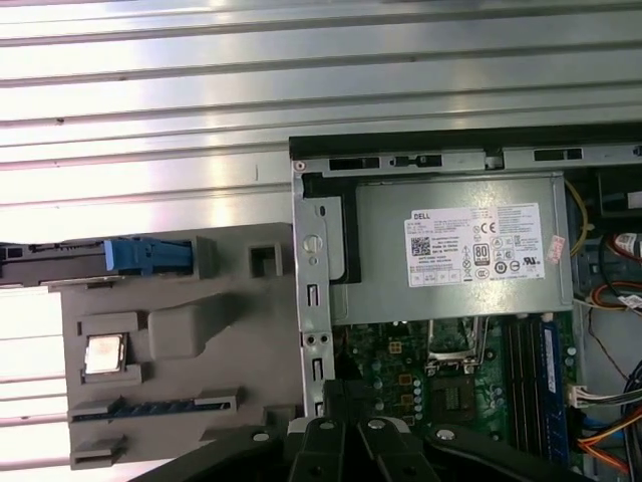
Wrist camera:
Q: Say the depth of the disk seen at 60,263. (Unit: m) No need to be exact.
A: roughly 0.22 metres
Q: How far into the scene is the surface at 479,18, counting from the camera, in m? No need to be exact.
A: roughly 0.39 metres
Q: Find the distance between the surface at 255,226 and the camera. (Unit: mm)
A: roughly 374 millimetres
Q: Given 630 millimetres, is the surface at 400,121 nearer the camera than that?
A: yes
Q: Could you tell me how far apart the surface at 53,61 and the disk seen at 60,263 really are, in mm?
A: roughly 273 millimetres
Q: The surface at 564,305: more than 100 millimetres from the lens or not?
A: yes
